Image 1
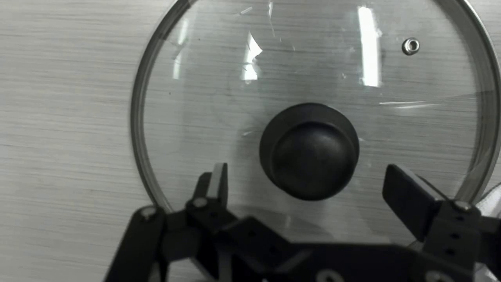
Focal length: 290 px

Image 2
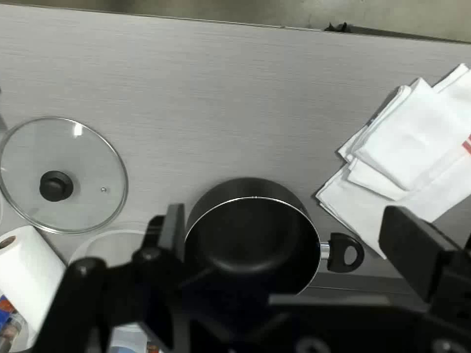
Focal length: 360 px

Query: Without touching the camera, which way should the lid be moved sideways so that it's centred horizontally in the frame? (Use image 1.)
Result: left
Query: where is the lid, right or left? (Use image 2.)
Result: left
